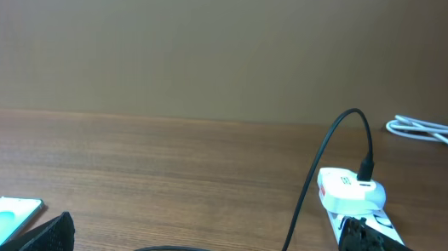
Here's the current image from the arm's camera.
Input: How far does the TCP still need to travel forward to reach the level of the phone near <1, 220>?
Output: 187 millimetres
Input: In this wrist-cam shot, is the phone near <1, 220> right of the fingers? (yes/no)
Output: no
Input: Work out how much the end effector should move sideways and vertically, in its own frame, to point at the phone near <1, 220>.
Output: left: 257 millimetres, then down: 172 millimetres
